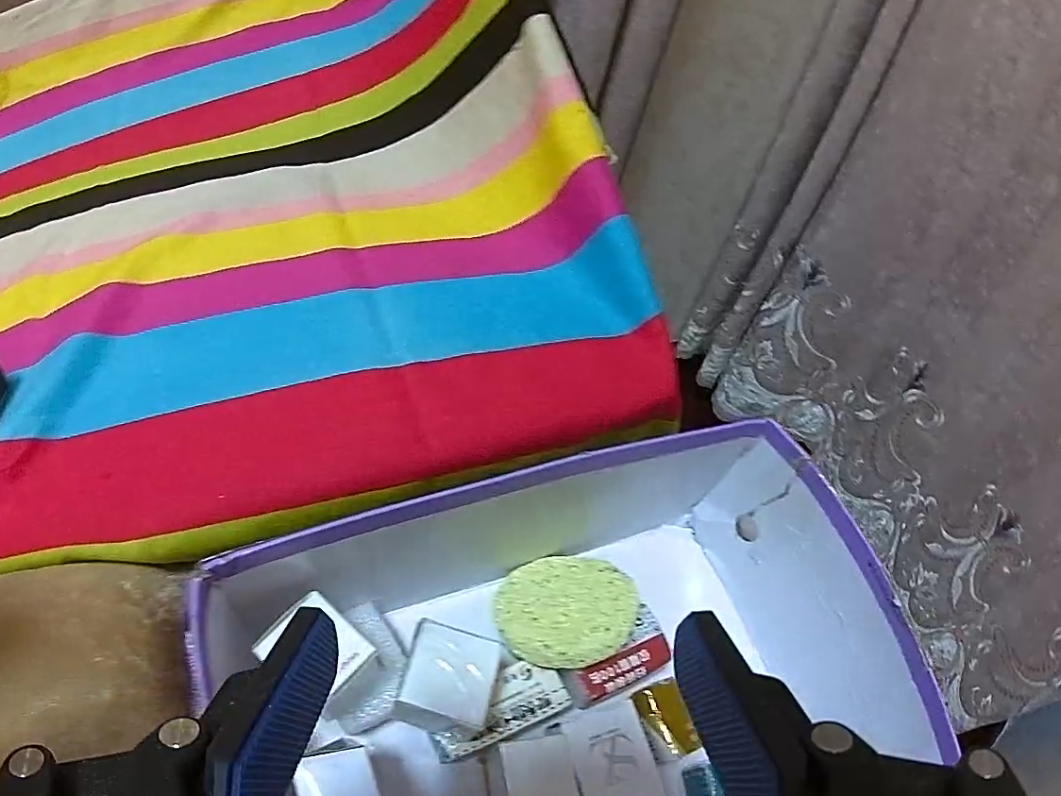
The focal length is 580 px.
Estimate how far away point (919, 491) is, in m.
0.761
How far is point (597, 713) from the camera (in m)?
0.272
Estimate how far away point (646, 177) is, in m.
0.759
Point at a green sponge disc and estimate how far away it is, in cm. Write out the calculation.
Pixel: (562, 609)
Edges: (494, 612), (636, 612)
Span in the image = 636 - 494 = 142 px
Physical span ≈ 7.6 cm
Distance = focal length * physical span / span in the image = 580 * 7.6 / 142 = 31.0 cm
